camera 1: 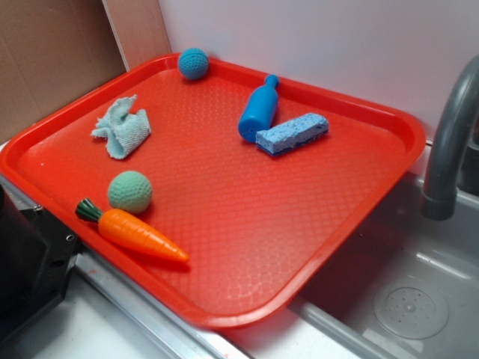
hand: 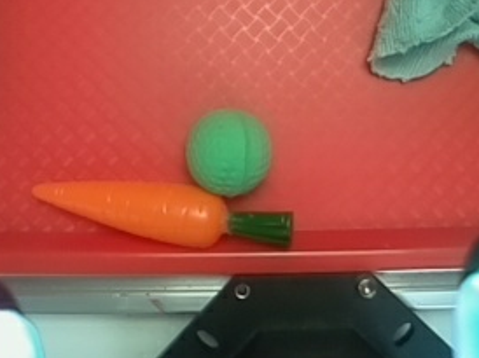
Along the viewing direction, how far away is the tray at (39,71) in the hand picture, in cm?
29 cm
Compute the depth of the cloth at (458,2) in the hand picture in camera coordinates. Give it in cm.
27 cm
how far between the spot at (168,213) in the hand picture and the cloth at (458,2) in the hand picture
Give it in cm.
17 cm
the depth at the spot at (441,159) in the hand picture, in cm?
29 cm
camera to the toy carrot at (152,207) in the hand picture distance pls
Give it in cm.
28 cm
